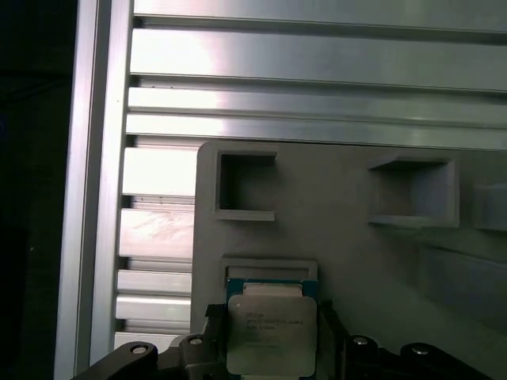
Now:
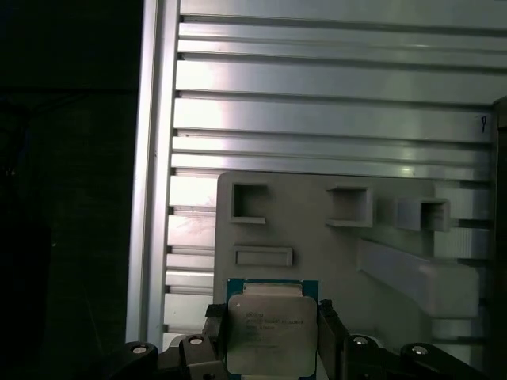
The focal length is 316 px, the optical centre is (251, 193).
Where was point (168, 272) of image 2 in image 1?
[120, 298]
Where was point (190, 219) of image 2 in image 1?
[156, 215]
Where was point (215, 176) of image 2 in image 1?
[195, 149]
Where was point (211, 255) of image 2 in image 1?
[188, 271]
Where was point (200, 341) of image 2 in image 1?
on the gripper
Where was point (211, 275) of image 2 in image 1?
[188, 301]
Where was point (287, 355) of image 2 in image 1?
moved
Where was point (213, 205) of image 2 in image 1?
[192, 194]
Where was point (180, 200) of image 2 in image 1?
[141, 187]
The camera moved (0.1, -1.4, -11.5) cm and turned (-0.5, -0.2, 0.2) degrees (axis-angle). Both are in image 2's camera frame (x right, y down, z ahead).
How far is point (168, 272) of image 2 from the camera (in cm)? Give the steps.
In image 1: (120, 298)
Lens distortion: small
Without the rotation = (120, 298) rotated by (0.5, 0.2, -0.2) degrees = (122, 295)
Parallax in x = 122 − 168 = -46 px
Pixels from centre = 122 − 251 = -129 px
Depth = (focal length × move right − pixels from centre × move ahead) ÷ parallax = (316 × 0.1 − (-129) × (-11.5)) ÷ (-46) = (31.6 − 1483.5) ÷ (-46) = -1451.9 ÷ (-46) = 31.6 cm
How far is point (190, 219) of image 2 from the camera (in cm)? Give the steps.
In image 1: (156, 215)
Lens distortion: small
Without the rotation = (156, 215) rotated by (0.5, 0.2, -0.2) degrees = (157, 213)
Parallax in x = 157 − 190 = -33 px
Pixels from centre = 157 − 251 = -94 px
Depth = (focal length × move right − pixels from centre × move ahead) ÷ parallax = (316 × 0.1 − (-94) × (-11.5)) ÷ (-33) = (31.6 − 1081) ÷ (-33) = -1049.4 ÷ (-33) = 31.8 cm
